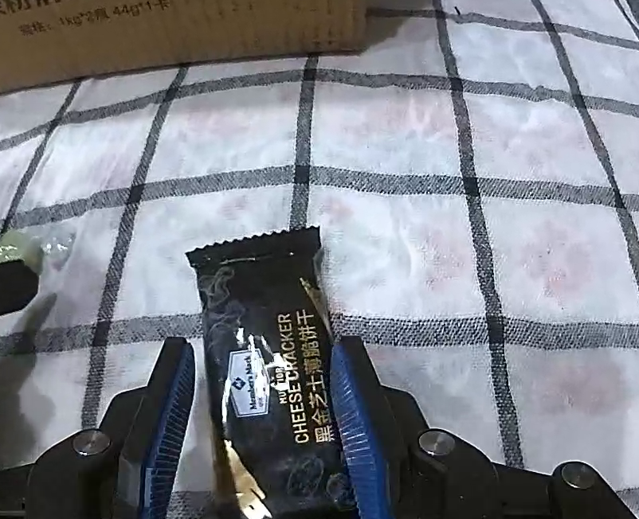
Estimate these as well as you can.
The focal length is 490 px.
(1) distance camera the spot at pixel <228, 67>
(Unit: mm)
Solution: I'd estimate 204 millimeters.
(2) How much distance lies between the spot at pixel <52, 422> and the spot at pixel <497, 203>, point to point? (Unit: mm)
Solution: Roughly 164 millimeters in a straight line.
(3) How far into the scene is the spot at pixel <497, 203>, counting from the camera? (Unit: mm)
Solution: It's roughly 163 millimeters from the lens.
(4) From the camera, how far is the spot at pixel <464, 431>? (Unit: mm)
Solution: I'd say 129 millimeters.
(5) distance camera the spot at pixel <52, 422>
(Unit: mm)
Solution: Roughly 132 millimeters from the viewpoint.
